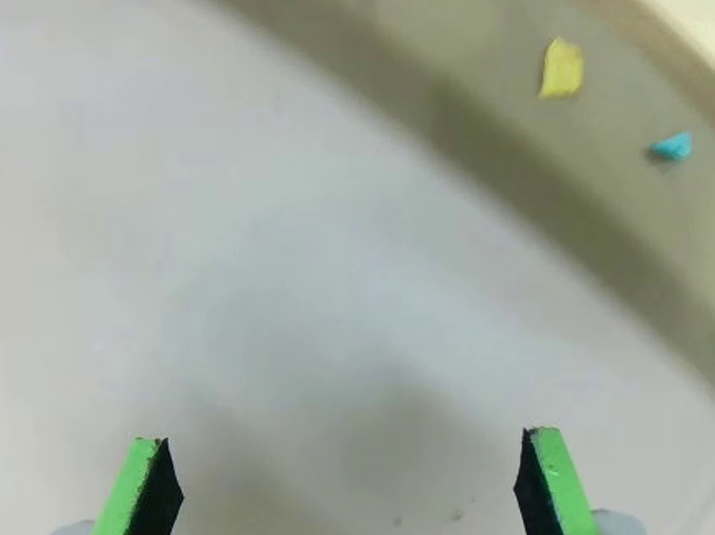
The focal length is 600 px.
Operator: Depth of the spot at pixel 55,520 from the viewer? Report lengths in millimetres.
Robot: 220 millimetres
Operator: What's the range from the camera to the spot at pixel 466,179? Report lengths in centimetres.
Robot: 26.2 centimetres
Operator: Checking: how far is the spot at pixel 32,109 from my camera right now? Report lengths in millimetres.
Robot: 236 millimetres
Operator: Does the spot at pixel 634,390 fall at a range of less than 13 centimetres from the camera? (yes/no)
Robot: no
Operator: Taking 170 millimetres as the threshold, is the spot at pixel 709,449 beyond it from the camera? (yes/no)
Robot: yes
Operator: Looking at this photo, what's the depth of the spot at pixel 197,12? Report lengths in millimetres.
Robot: 252 millimetres
